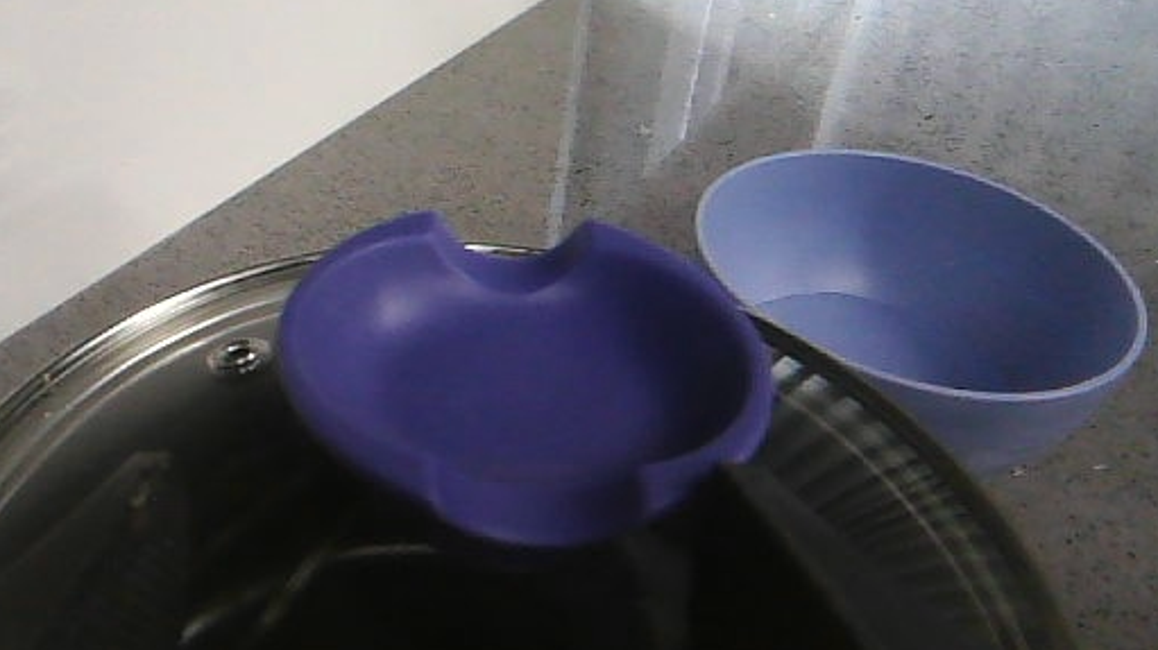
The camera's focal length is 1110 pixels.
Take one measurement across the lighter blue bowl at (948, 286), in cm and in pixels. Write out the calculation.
Physical span ~ 14.8 cm
Edges: (764, 159), (1100, 402)
Span in pixels = sqrt((1100 - 764)**2 + (402 - 159)**2) = 415 px
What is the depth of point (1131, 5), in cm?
78.9
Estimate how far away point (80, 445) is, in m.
0.189
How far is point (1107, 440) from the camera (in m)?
0.415
